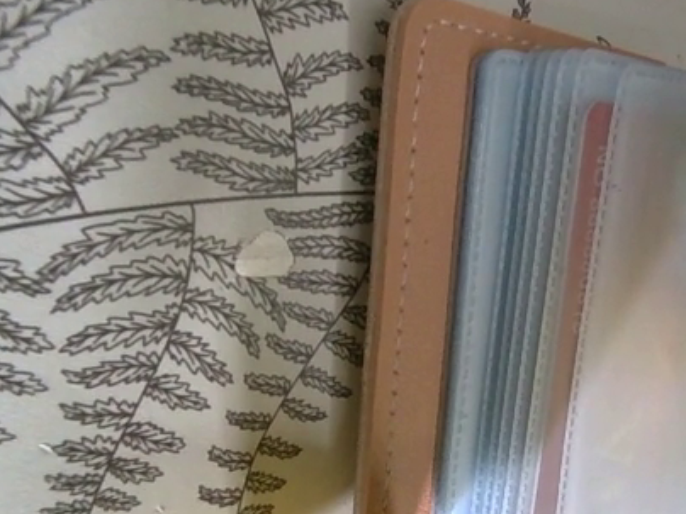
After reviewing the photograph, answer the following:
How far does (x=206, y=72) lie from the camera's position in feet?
0.249

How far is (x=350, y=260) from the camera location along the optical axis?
0.294 ft

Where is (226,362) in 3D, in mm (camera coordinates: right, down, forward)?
(-14, 13, 82)

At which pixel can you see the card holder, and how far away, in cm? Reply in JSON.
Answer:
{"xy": [399, 246], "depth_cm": 8.5}

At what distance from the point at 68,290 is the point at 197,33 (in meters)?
0.031

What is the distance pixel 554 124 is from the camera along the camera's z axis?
0.087 meters

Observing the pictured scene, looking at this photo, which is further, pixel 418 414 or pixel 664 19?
pixel 664 19

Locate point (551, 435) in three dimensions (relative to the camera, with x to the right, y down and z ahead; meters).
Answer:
(0.031, 0.027, 0.096)

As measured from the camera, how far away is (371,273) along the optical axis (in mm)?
87

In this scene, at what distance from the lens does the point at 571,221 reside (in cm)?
9.1

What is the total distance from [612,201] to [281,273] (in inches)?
1.90

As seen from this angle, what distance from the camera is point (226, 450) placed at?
0.276ft

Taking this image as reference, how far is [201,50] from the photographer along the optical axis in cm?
7.5

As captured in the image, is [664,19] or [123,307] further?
[664,19]

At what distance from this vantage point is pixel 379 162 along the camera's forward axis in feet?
0.277

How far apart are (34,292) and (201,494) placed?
0.106 feet
